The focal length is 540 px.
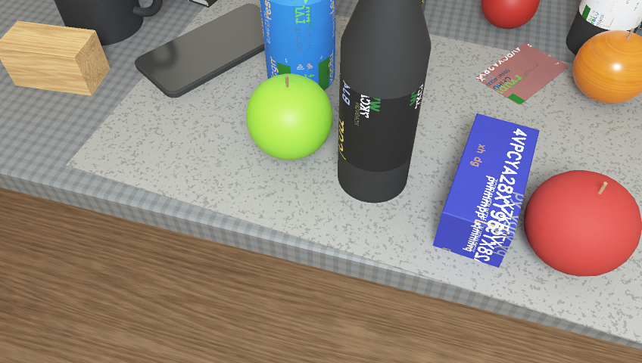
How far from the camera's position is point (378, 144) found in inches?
15.51

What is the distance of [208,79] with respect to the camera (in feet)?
1.785

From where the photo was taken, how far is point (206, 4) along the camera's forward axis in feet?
2.068

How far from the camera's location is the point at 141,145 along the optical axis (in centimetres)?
49.2

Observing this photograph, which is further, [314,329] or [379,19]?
[314,329]

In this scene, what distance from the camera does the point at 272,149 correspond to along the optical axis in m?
0.446

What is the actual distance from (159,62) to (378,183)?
0.274m

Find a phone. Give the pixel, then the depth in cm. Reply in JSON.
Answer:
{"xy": [204, 51], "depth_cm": 56.4}

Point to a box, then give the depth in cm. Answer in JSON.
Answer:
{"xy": [487, 190], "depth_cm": 39.8}

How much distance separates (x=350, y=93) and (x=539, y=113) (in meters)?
0.236

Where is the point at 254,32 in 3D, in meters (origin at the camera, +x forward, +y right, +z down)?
(0.584, -0.071, -0.160)

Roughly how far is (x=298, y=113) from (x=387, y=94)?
0.096 m

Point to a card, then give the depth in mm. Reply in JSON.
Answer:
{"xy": [522, 72], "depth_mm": 550}

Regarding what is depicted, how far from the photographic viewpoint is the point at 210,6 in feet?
2.068

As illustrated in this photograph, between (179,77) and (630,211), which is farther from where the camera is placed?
(179,77)

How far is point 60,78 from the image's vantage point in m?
0.525

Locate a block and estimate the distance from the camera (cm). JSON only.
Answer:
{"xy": [54, 57], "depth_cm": 50.5}

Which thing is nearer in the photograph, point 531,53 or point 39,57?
point 39,57

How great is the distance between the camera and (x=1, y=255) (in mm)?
1508

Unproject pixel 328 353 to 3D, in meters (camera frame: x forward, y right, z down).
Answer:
(1.324, 0.018, 0.420)

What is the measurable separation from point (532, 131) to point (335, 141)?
0.547 feet
